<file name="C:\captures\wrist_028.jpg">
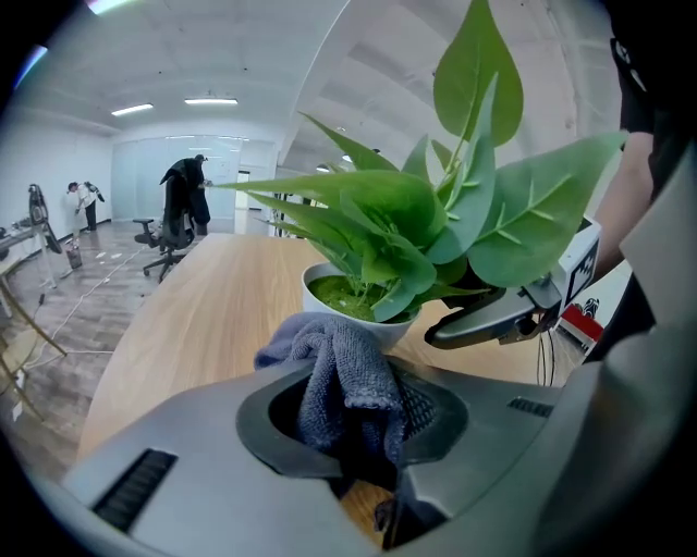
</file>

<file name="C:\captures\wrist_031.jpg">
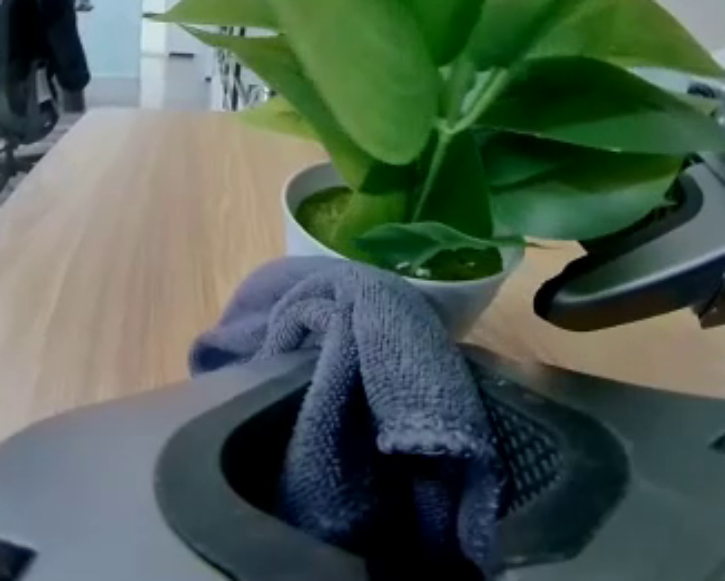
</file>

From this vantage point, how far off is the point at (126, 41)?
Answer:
3.06 m.
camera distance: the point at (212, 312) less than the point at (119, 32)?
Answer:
Yes.
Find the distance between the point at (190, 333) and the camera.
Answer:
0.21 m.
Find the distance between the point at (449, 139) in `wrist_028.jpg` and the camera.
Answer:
3.41 m.
